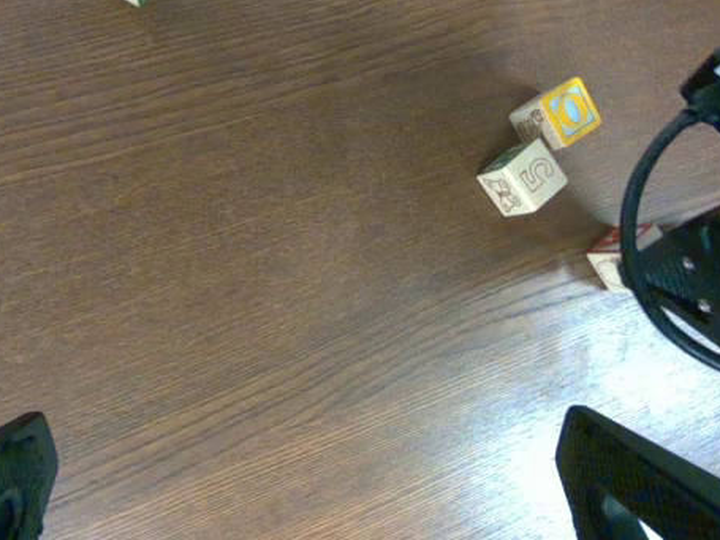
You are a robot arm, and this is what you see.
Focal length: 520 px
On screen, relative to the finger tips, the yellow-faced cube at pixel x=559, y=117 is higher.
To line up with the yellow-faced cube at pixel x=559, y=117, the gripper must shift right.
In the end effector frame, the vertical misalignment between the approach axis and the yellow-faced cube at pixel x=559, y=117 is 1.6 centimetres up.
